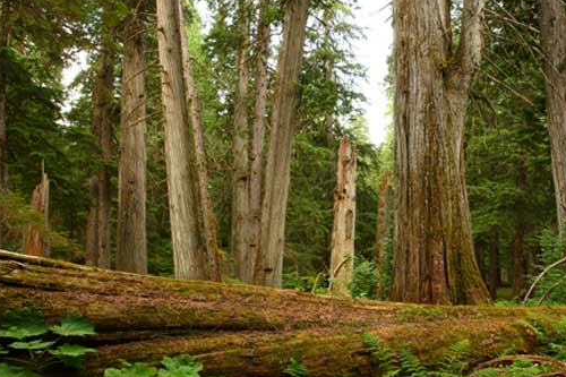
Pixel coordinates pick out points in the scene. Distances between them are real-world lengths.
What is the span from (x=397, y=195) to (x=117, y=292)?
12.5 ft

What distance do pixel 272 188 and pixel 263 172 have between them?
767 centimetres

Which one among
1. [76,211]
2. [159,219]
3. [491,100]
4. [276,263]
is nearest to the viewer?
[276,263]

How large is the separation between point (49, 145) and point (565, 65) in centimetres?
1195

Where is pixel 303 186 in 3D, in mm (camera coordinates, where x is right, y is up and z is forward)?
(833, 60, 15324)

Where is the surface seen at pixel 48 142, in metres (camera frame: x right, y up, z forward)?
(-5.74, 1.12, 10.70)

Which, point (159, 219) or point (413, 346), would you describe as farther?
point (159, 219)

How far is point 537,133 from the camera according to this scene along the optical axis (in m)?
9.85

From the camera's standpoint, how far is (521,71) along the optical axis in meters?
7.22

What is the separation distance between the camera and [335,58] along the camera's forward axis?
13552 mm

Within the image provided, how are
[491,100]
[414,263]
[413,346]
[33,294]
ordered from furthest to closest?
[491,100], [414,263], [413,346], [33,294]

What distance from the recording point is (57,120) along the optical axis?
11.4 m

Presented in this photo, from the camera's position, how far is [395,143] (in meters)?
5.58

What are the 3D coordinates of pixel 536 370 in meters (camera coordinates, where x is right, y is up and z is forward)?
(1.65, -1.19, 2.49)

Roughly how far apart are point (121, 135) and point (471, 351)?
10.7m

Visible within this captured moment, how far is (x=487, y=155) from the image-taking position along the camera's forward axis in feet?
47.2

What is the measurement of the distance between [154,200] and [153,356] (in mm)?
16016

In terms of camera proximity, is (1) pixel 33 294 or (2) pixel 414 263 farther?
(2) pixel 414 263

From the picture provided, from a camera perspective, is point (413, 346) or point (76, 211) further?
point (76, 211)

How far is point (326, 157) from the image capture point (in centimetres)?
1507

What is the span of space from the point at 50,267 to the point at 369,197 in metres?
14.7

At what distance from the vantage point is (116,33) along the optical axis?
11.9 metres

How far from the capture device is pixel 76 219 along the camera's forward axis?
14499 millimetres
